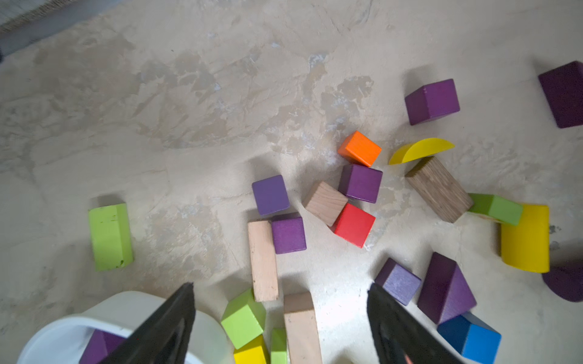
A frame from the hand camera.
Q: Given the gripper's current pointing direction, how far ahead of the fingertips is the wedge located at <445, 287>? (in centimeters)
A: 6.1 cm.
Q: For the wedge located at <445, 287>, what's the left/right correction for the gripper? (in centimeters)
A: Right by 15.1 cm.
